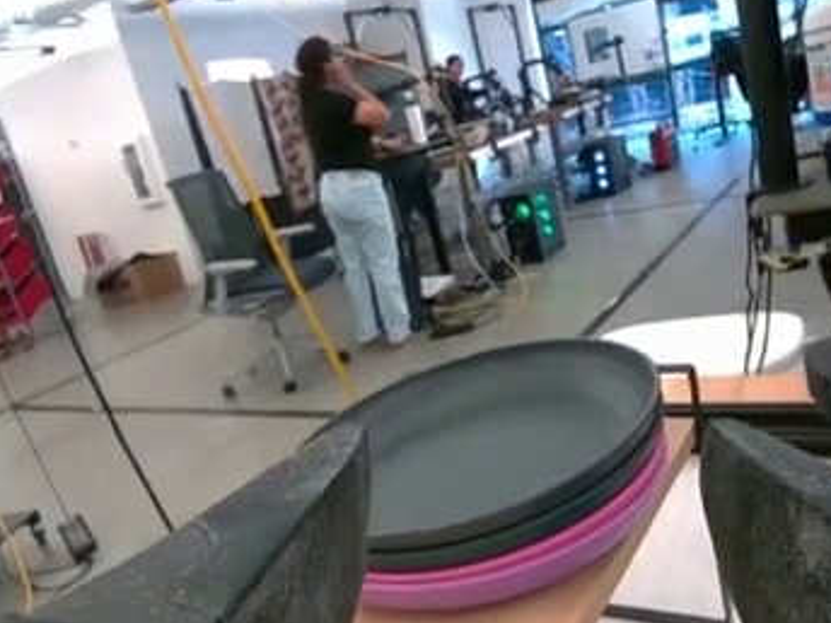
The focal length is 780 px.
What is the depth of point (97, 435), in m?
3.739
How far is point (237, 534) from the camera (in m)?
0.073
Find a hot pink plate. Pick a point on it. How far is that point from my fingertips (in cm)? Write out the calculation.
Where the fingertips would meet: pixel (537, 467), depth ~ 11.0 cm
Hot pink plate: pixel (467, 587), depth ~ 31.5 cm
Forward = object depth - fingertip depth = 31.5 - 11.0 = 20.5 cm
Right of the fingertips ~ -0.9 cm
Down from the fingertips ~ 8.5 cm
Distance = sqrt(forward**2 + right**2 + down**2) = sqrt(20.5**2 + (-0.9)**2 + 8.5**2) = 22.2 cm
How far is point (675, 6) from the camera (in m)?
5.147
